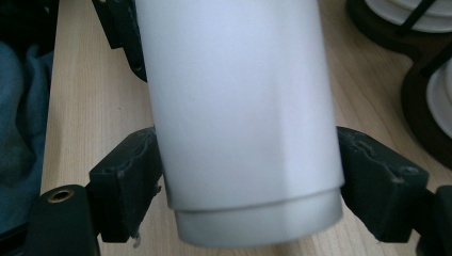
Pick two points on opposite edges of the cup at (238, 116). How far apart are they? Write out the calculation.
True span ≈ 5.9 cm
Endpoints: (156, 129), (332, 102)
Span in pixels = √((332 − 156)² + (129 − 102)²) = 178 px
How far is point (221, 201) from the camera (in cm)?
6.8
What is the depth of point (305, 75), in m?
0.070
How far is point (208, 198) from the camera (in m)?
0.069
